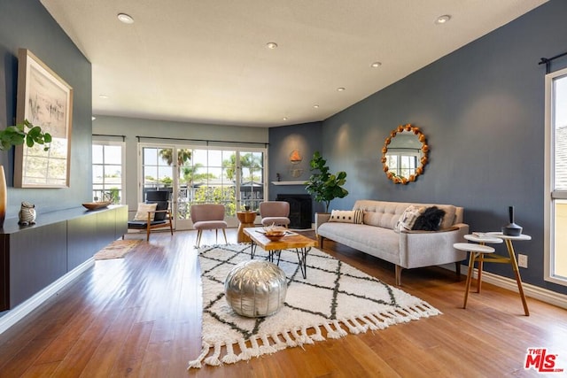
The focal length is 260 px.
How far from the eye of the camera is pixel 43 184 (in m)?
2.40

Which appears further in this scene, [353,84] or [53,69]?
[353,84]

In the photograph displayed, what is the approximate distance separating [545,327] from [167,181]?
656cm

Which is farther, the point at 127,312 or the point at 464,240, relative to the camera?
the point at 464,240

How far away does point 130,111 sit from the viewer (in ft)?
18.4

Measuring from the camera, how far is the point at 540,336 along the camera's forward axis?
180cm

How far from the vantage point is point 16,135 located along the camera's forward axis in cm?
159

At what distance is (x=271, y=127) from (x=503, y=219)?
5.44 metres

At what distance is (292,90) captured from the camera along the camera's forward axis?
15.0 feet

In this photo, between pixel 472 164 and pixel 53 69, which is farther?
pixel 472 164

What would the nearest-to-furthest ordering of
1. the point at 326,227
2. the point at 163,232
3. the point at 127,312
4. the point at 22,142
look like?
the point at 22,142 → the point at 127,312 → the point at 326,227 → the point at 163,232

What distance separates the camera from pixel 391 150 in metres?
4.34

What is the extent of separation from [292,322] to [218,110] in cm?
475

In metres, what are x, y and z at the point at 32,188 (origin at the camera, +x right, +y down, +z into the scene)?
(-2.14, -0.01, 2.26)

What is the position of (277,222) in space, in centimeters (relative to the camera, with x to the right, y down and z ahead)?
(-11, 67, 523)

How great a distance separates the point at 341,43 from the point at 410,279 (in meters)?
2.80

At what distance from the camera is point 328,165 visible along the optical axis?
646 centimetres

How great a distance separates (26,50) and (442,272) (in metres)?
4.64

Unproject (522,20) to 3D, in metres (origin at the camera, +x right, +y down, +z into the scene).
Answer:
(2.34, -1.65, 2.59)

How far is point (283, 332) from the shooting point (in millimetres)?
1833

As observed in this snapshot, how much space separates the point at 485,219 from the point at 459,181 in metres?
0.54

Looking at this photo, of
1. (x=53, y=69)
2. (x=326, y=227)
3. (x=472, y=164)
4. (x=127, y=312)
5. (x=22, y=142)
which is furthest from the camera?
(x=326, y=227)

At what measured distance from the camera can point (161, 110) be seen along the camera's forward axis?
557 centimetres
